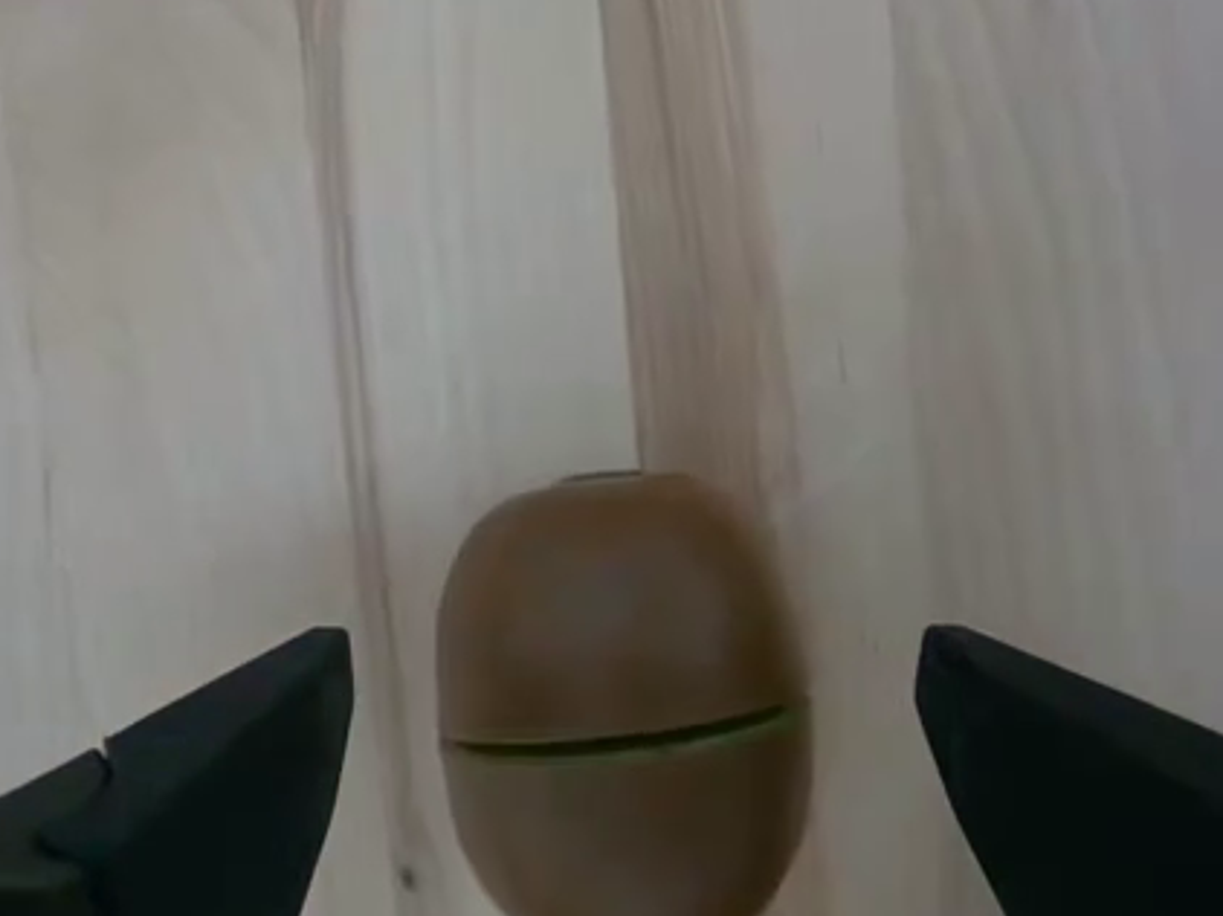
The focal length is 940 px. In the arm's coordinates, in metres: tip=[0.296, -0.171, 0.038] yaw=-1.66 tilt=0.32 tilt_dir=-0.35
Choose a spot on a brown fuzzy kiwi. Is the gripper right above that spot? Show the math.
Brown fuzzy kiwi: pixel (621, 743)
Going straight down, the gripper lands at: (634, 664)
Gap right in the image ≈ -0.002 m
Gap up in the image ≈ -0.010 m
Image right, in the arm's axes = (cos(yaw), sin(yaw)) = (cos(-1.66), sin(-1.66)) = (-0.089, -0.996)
Image up, in the arm's axes = (-sin(yaw), cos(yaw)) = (0.996, -0.089)
Move = gap right × image right + gap up × image up = -0.002 × (-0.089, -0.996) + (-0.010) × (0.996, -0.089) = (-0.010, 0.003) m
Target = tip + move = (0.296, -0.171) + (-0.010, 0.003) = (0.286, -0.168) m
Length of the move = √((-0.010)² + 0.003²) = 0.010 m
Lined up (within 0.02 m)? 0.010 < 0.02, so yes
